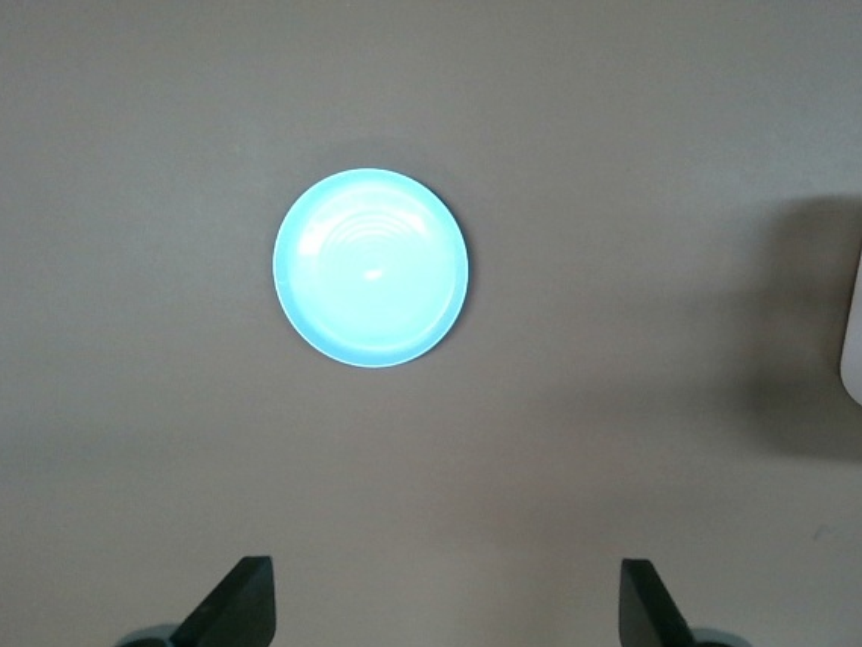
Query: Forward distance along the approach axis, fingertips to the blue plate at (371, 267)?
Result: roughly 417 millimetres
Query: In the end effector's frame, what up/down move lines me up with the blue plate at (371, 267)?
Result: 126 millimetres up
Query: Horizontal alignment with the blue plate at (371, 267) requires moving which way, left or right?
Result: left
